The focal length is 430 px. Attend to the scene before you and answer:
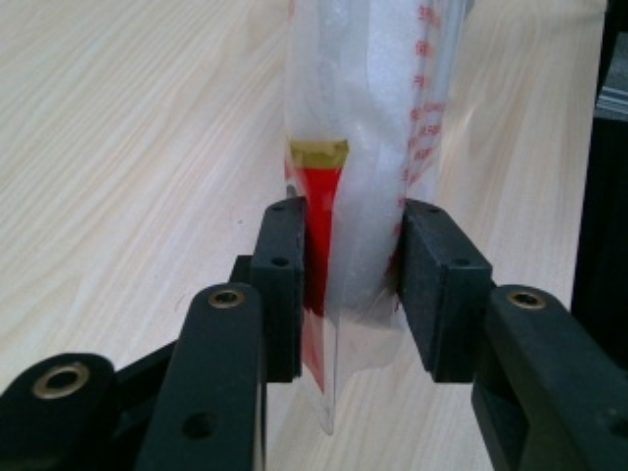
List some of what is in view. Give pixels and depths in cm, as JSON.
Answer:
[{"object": "bag", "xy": [369, 148], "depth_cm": 8.5}]

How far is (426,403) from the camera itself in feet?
0.612

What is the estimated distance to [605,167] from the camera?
13.51 inches

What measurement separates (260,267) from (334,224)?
0.020 meters

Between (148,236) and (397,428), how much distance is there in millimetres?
162

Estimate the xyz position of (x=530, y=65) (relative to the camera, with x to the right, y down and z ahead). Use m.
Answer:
(0.155, -0.122, 0.299)

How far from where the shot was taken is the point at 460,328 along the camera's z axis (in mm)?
81

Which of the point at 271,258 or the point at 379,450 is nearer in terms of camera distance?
the point at 271,258

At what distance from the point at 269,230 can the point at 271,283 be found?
1.8 cm

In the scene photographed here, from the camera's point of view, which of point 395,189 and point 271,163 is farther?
point 271,163

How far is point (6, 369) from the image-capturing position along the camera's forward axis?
203mm

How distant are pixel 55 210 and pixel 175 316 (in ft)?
0.346

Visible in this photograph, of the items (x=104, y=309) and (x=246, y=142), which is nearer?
(x=104, y=309)

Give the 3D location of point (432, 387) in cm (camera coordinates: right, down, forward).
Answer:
(5.4, 6.8, 19.0)

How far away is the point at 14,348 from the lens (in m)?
0.208

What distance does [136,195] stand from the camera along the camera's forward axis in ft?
0.834

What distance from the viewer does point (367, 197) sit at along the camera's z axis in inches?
3.52

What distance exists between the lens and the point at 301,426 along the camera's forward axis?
184mm
